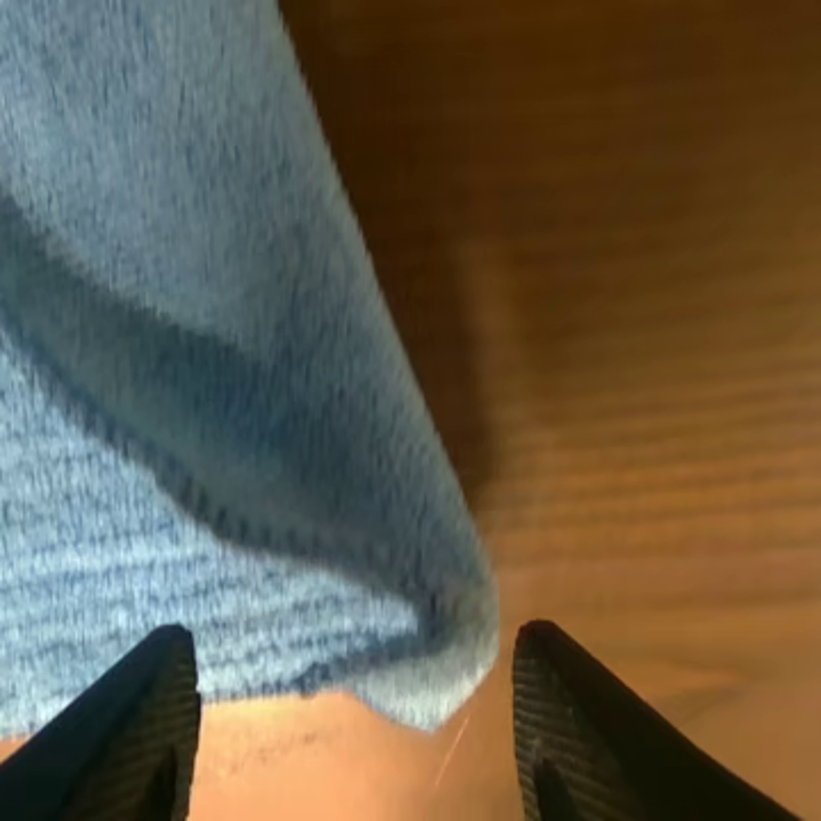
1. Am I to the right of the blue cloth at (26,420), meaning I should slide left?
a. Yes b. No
a.
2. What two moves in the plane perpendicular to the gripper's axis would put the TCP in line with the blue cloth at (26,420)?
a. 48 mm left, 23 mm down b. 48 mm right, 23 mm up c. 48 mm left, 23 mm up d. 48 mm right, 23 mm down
c.
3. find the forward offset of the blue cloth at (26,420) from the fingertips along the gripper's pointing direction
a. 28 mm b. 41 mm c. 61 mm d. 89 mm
a.
